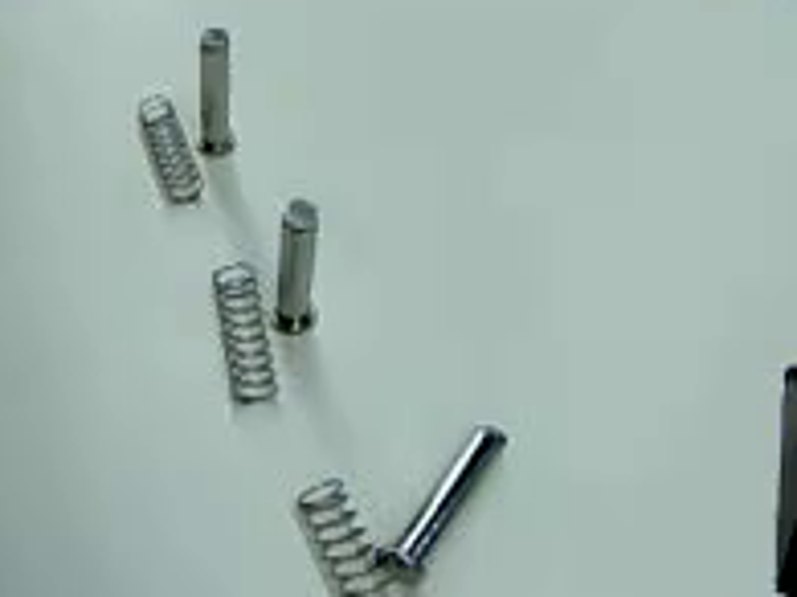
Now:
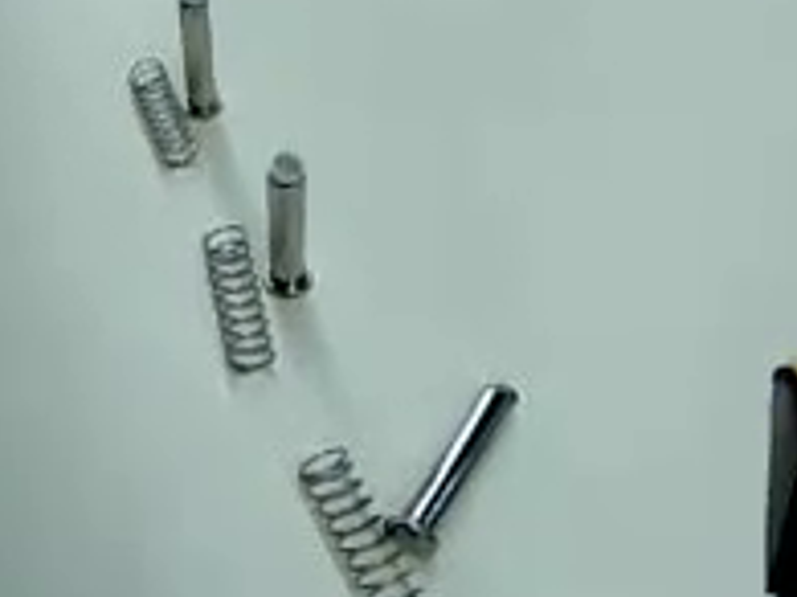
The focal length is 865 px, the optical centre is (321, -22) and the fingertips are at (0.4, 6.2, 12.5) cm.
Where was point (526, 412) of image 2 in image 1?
[515, 454]
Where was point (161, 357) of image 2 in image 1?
[165, 385]
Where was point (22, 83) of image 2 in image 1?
[35, 108]
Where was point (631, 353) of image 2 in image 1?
[620, 398]
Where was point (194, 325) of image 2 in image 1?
[200, 356]
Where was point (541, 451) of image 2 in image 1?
[530, 489]
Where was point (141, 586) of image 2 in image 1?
out of view
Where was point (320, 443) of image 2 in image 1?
[318, 475]
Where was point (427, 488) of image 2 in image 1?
[417, 521]
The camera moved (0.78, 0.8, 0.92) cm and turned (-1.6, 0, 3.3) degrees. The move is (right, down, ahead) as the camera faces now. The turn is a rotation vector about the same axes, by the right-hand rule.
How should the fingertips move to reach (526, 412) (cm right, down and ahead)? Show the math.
Same point in image 1: (515, 454)
Lens distortion: too large to triangulate
Estimated depth ≈ 23.7 cm
Right of the camera ≈ 6.3 cm
Down from the camera ≈ 13.4 cm
From the fingertips = (right, down, depth) - fingertips = (6.3, 13.4, 23.7) - (0.4, 6.2, 12.5) = (5.9, 7.2, 11.2) cm
Between the fingers? no
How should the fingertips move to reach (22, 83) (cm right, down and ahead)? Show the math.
Same point in image 1: (35, 108)
Lens distortion: too large to triangulate
Estimated depth ≈ 35.8 cm
Right of the camera ≈ -13.0 cm
Down from the camera ≈ 4.6 cm
From the fingertips = (right, down, depth) - fingertips = (-13.0, 4.6, 35.8) - (0.4, 6.2, 12.5) = (-13.4, -1.6, 23.3) cm
Between the fingers? no
